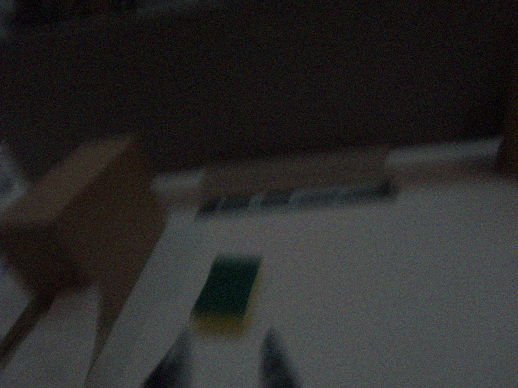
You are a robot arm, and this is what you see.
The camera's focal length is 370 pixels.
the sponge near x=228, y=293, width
71 mm.
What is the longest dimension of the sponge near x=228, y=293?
103 mm.
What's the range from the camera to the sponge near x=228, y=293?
474 mm.
